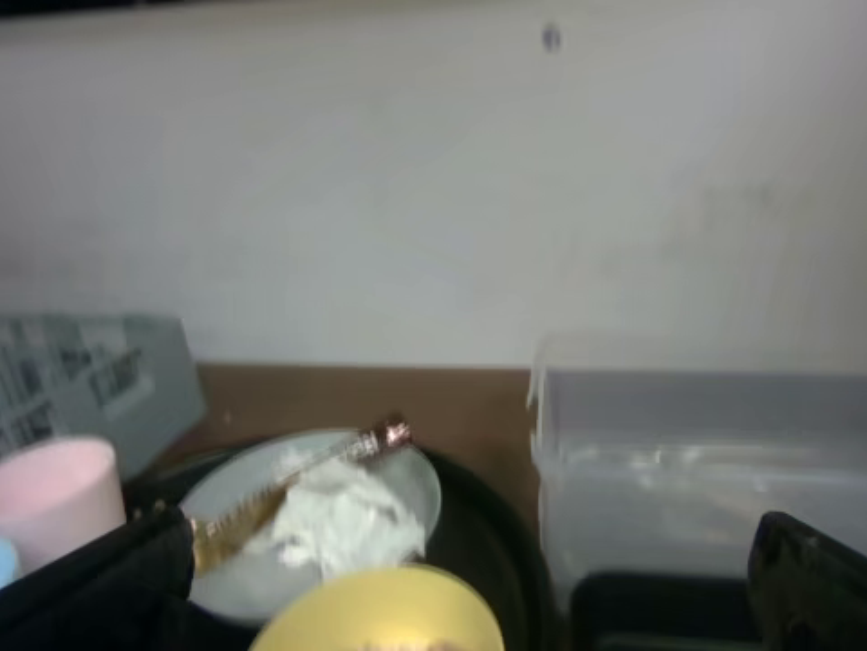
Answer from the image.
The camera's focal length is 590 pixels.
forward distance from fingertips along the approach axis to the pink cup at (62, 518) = 7.1 inches
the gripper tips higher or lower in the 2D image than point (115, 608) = higher
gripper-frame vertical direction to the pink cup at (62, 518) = down
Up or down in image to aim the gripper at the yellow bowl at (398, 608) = down
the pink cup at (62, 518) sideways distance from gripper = left by 9.1 inches
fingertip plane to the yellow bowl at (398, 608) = 5.8 inches
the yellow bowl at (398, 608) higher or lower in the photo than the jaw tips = lower
